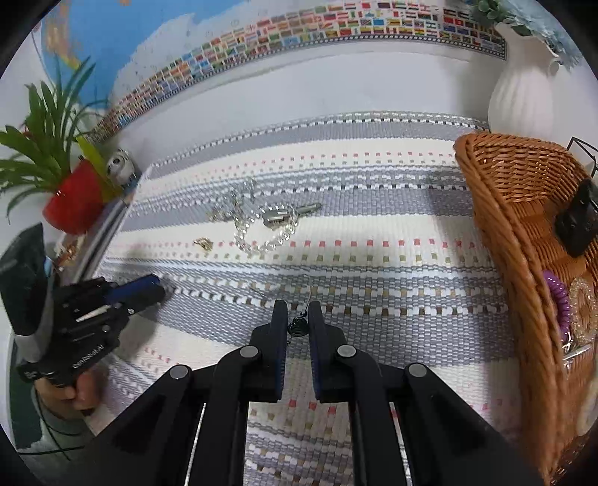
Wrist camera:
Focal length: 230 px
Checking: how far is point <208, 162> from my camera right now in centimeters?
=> 32.5 centimeters
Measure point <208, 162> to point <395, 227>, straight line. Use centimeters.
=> 29.1 centimeters
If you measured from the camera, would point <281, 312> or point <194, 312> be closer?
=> Point <281, 312>
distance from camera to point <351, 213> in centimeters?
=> 20.1 centimeters
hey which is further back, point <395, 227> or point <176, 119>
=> Point <176, 119>
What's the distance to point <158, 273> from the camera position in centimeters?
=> 22.7 centimeters
